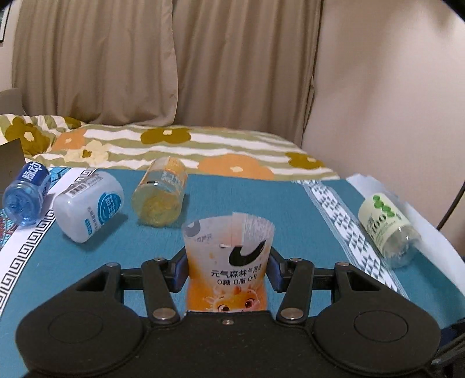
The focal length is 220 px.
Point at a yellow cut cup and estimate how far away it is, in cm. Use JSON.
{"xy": [228, 266], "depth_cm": 10.6}
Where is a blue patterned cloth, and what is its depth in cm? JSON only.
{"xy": [261, 203], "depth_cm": 32.1}
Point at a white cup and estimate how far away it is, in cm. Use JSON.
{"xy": [90, 206], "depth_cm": 19.0}
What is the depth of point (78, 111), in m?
1.125
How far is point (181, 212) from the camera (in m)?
0.279
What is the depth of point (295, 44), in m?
1.060
